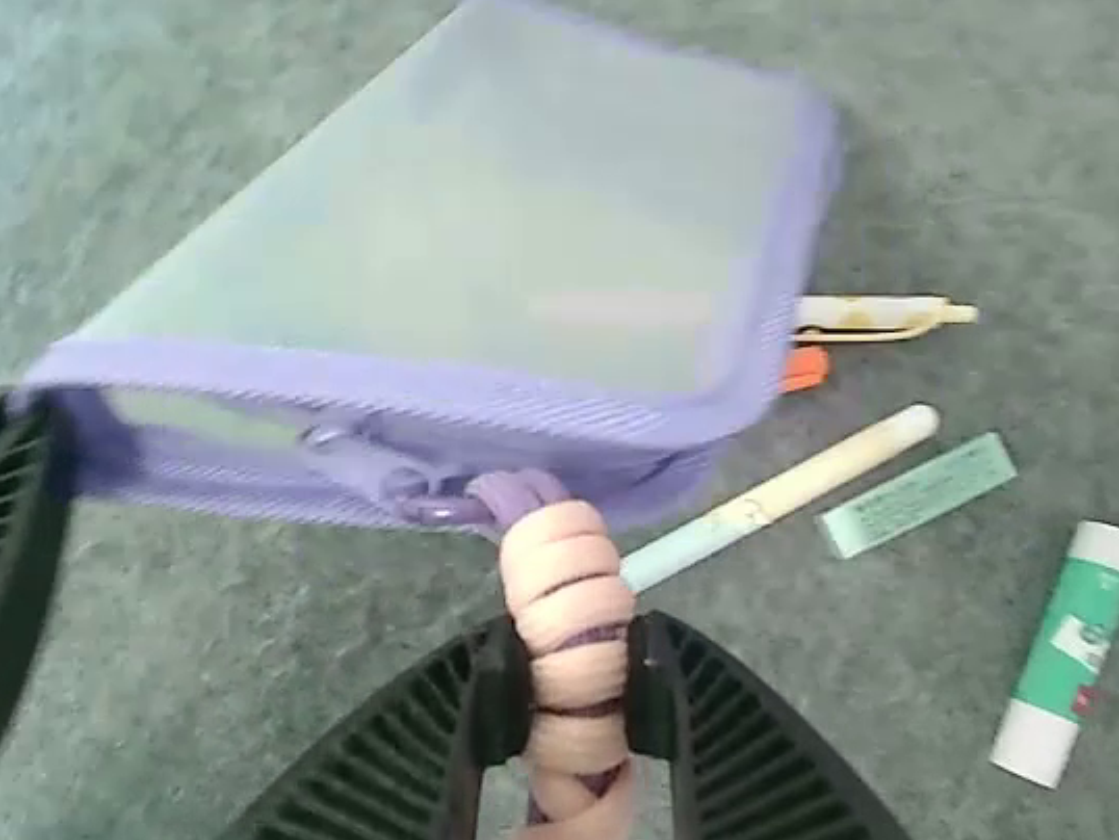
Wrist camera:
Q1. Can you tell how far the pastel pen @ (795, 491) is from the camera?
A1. 30.7 cm

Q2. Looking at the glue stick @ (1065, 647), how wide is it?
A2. 2.1 cm

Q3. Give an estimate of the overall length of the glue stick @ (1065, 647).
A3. 8.3 cm

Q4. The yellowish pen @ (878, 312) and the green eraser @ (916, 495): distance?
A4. 6.1 cm

